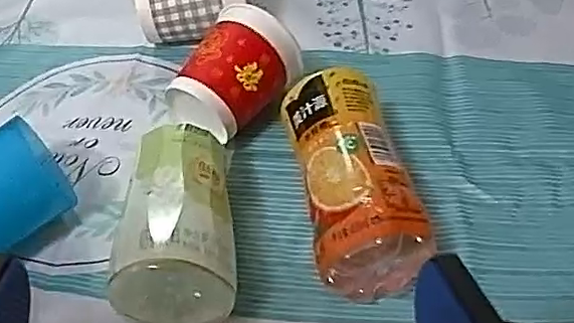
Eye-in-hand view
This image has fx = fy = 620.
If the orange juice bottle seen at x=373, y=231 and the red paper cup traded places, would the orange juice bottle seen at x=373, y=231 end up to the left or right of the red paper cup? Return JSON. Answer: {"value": "left"}
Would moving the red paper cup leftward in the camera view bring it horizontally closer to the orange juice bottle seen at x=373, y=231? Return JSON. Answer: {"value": "no"}
